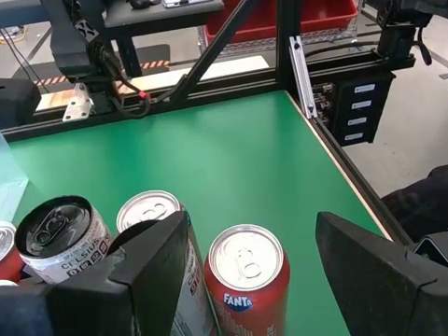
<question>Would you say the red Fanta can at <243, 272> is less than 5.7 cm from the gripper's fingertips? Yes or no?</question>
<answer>no</answer>
